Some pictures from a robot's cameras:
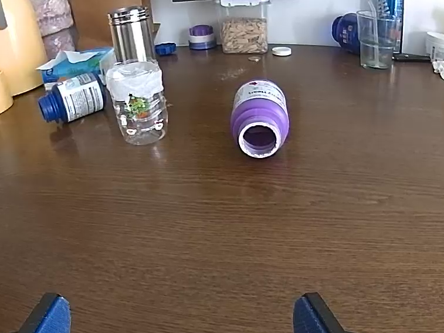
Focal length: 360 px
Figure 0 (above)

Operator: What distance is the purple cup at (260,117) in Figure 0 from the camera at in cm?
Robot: ~34.0 cm
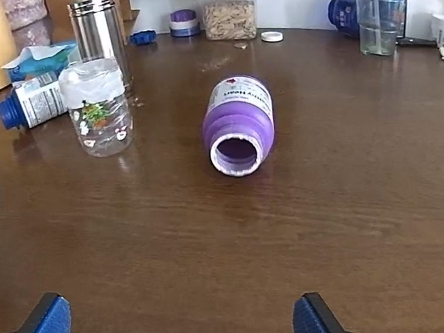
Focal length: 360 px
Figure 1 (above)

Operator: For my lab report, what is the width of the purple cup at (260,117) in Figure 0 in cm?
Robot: ~5.9 cm
